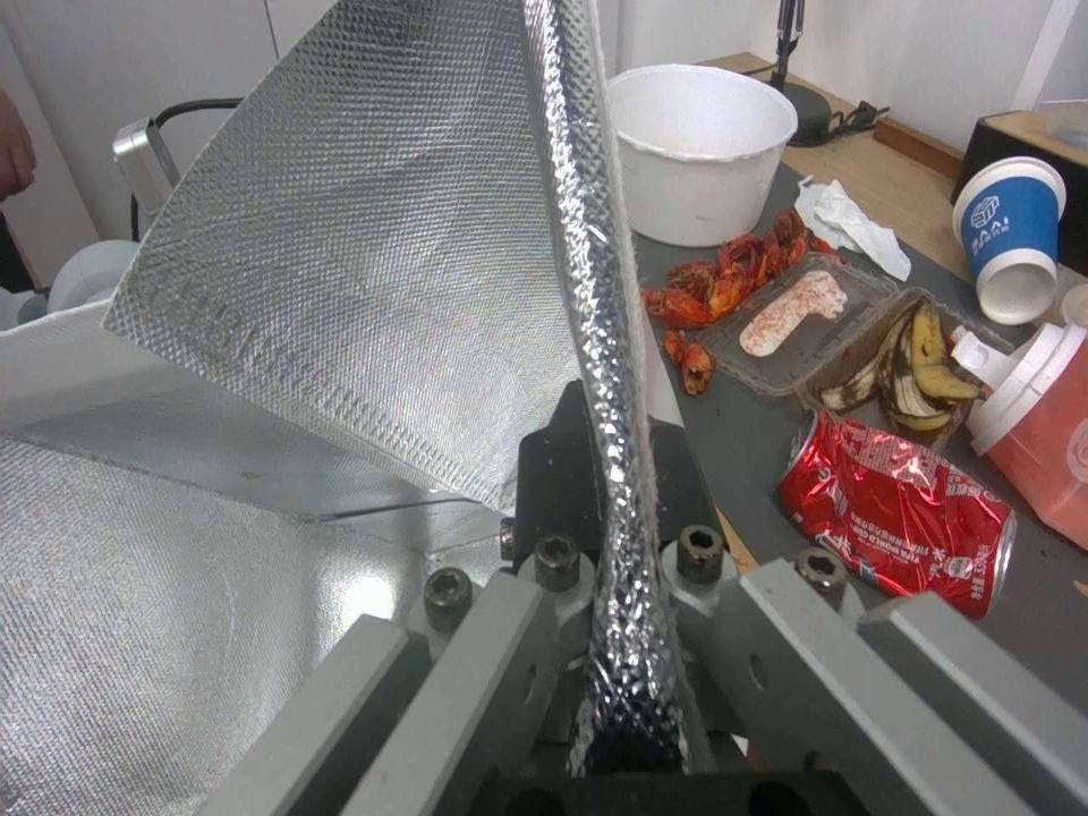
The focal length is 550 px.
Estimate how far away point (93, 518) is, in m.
0.221
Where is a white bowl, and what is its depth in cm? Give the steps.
Pixel: (704, 134)
Edge pixels: (702, 67), (702, 246)
Apparent size = 246 - 67 = 179 px
Real size ~ 20.5 cm
Distance = focal length * real size / apparent size = 550 * 20.5 / 179 = 63.0 cm
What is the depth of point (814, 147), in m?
0.765
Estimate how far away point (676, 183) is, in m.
0.552
